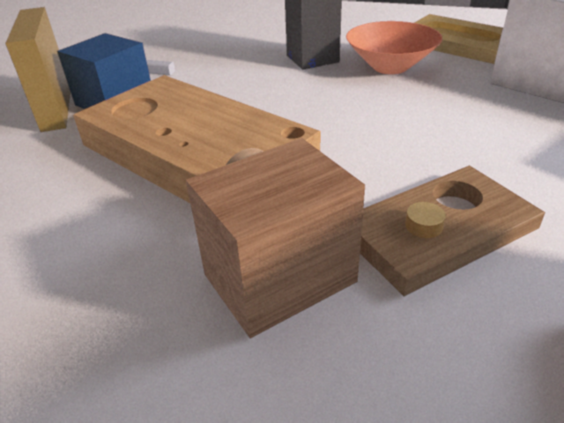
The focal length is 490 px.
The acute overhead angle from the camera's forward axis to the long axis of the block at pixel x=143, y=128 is 48°.
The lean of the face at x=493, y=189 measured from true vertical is 90°.
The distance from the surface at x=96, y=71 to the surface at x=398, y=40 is 32.9 cm.
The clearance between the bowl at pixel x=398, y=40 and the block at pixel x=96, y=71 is 20.8 cm.
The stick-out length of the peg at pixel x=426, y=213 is 1.0 cm.
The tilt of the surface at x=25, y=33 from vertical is 90°.
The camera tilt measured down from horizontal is 39°.
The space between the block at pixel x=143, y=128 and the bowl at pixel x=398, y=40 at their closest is 15.1 cm.
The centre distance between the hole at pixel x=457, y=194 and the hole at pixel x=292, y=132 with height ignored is 12.9 cm.
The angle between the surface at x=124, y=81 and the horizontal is 90°.
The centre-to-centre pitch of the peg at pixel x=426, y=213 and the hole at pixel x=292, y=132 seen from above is 12.7 cm.
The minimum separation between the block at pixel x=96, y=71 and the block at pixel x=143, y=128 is 2.1 cm.
